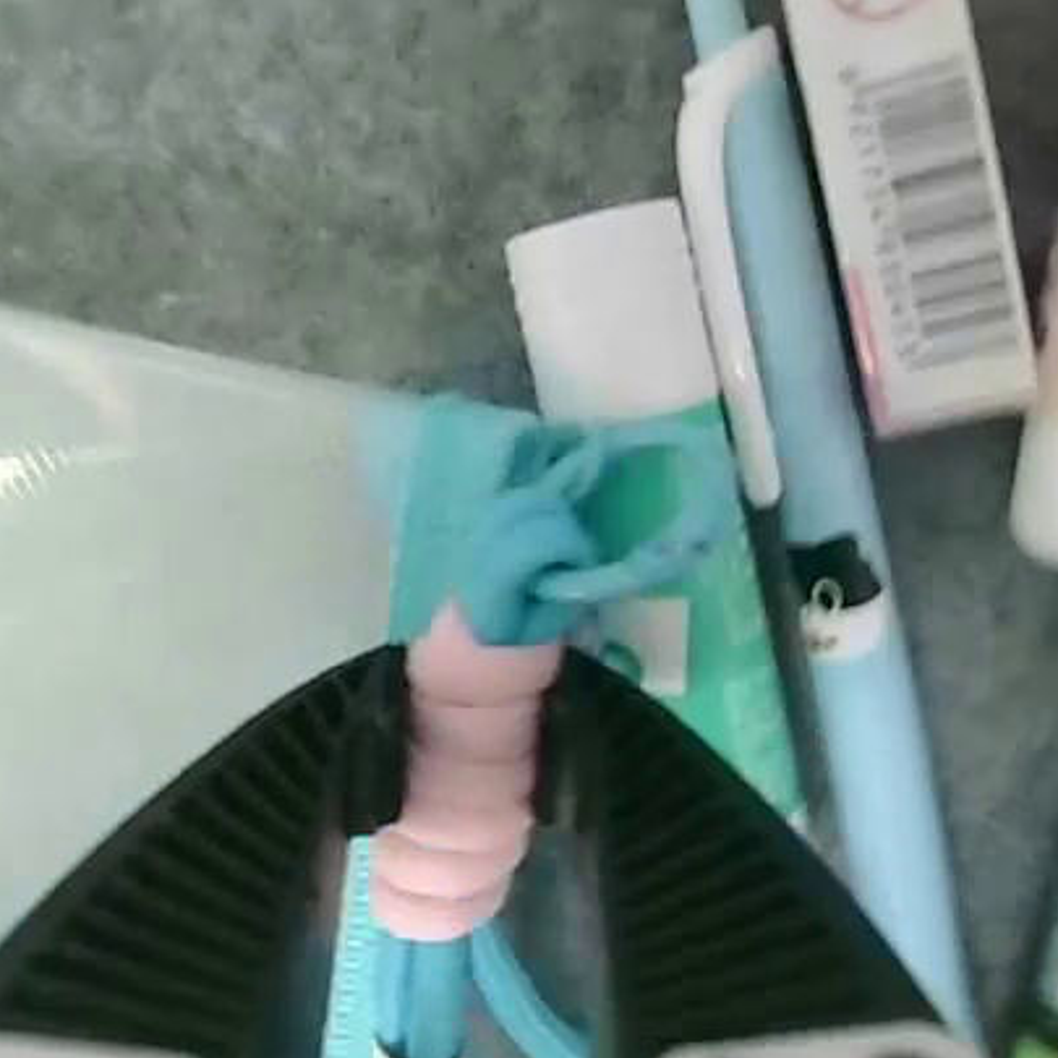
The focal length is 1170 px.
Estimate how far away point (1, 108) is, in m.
0.171
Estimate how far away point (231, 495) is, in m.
0.168
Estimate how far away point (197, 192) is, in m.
0.164
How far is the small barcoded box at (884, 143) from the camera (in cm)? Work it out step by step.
True size ≈ 1.8 cm
Edges: (817, 157), (991, 122)
Size in pixels = √((991 - 817)² + (157 - 122)²) = 177 px
Depth = focal length · true size / size in pixels = 1170 · 1.8 / 177 = 11.9 cm
